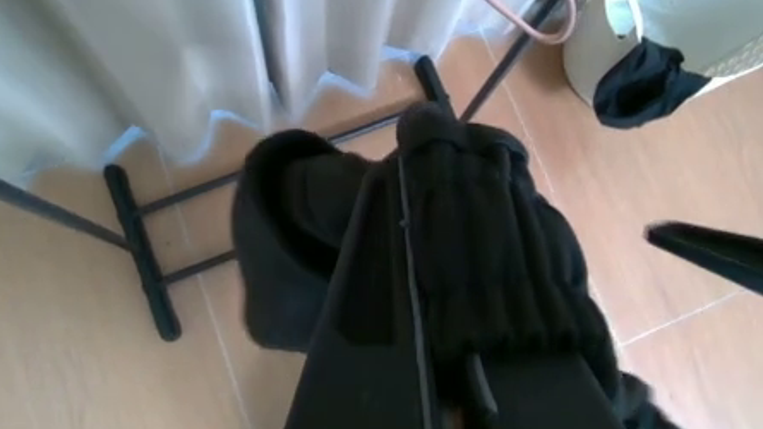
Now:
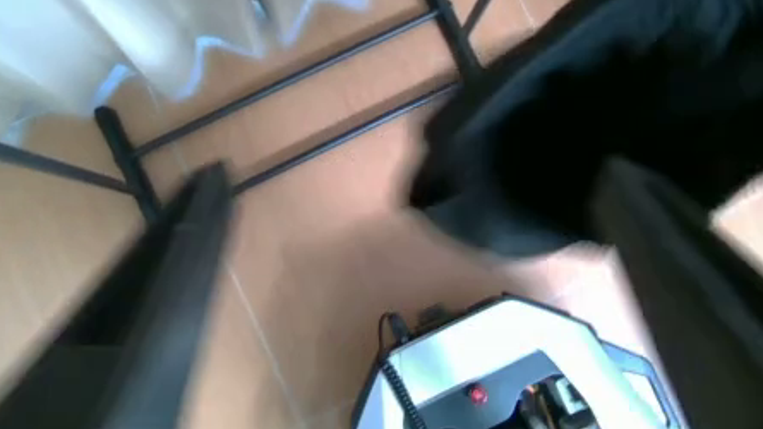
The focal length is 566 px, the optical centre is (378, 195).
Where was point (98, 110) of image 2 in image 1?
[108, 168]
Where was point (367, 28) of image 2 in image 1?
[370, 113]
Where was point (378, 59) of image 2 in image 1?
[377, 142]
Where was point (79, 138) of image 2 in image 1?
[87, 190]
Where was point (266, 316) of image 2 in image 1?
[248, 382]
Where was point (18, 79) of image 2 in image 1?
[39, 133]
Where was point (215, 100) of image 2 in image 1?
[220, 168]
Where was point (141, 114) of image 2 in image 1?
[148, 174]
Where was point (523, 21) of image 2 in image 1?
[514, 119]
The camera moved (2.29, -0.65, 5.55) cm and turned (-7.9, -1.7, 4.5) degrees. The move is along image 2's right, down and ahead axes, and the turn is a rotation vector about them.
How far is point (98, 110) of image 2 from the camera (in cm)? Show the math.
Same point in image 1: (108, 168)
Lens distortion: small
With the camera's turn undone = (108, 168) rotated by (7.9, 1.7, -4.5) degrees = (121, 111)
Disparity in x = 121 − 98 = 23 px
Pixels from centre = 121 − 378 = -257 px
Depth = (focal length × move right − pixels from centre × move ahead) / disparity = (566 × 2.29 − (-257) × 5.55) / 23 = (1296.14 − (-1426.35)) / 23 = 2722.49 / 23 = 118.4 cm
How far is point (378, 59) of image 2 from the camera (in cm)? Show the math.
Same point in image 1: (377, 142)
Lens distortion: small
With the camera's turn undone = (377, 142) rotated by (7.9, 1.7, -4.5) degrees = (387, 61)
Disparity in x = 387 − 378 = 9 px, too small to triangulate
Depth ≈ 125.7 cm
